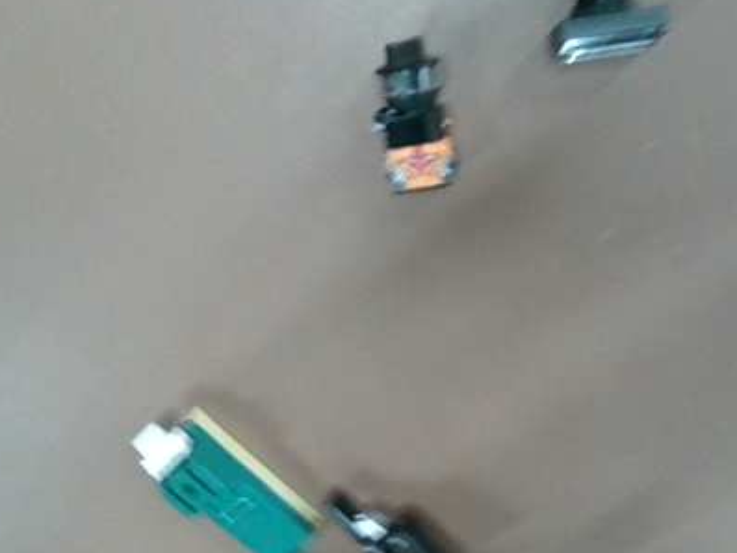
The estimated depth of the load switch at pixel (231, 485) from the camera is 45.9 centimeters.
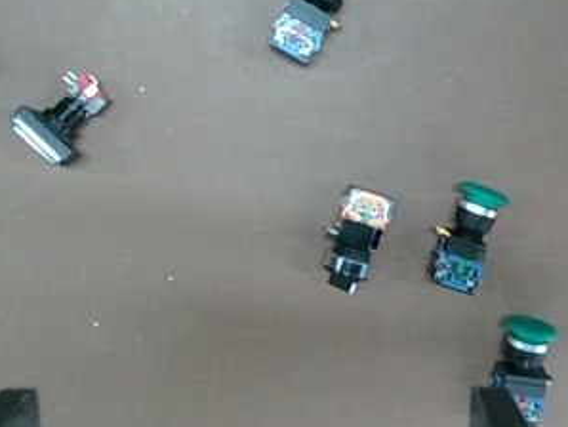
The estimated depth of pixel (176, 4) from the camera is 53.9 centimeters.
